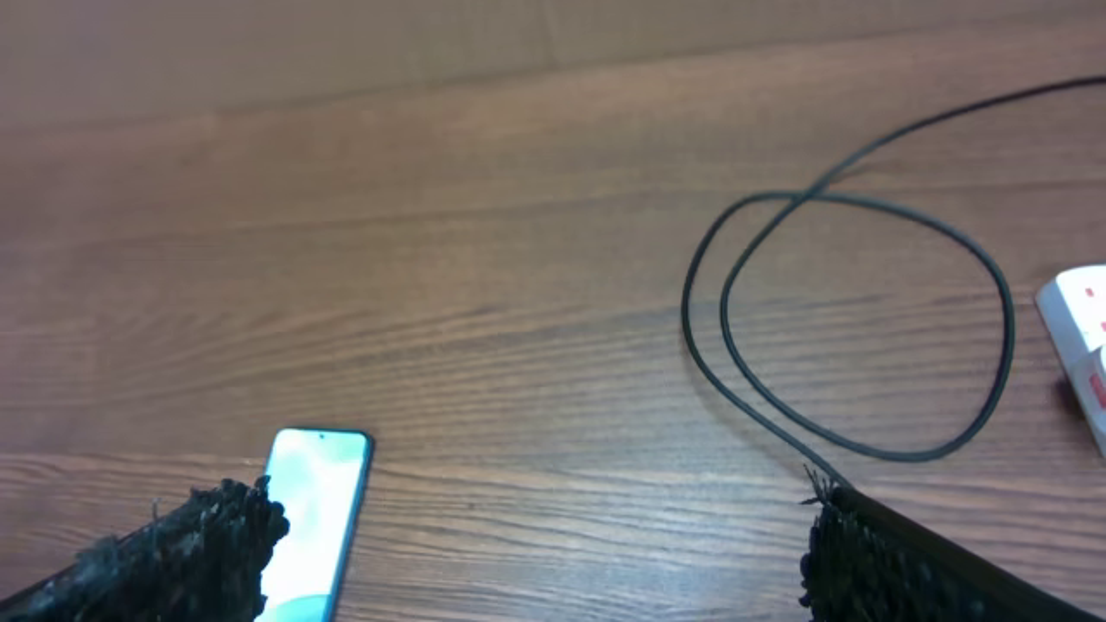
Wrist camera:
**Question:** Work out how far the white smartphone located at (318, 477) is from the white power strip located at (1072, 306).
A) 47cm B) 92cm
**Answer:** A) 47cm

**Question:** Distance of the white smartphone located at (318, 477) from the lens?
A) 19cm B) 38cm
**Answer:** B) 38cm

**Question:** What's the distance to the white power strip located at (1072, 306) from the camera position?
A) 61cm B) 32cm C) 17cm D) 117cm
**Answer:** B) 32cm

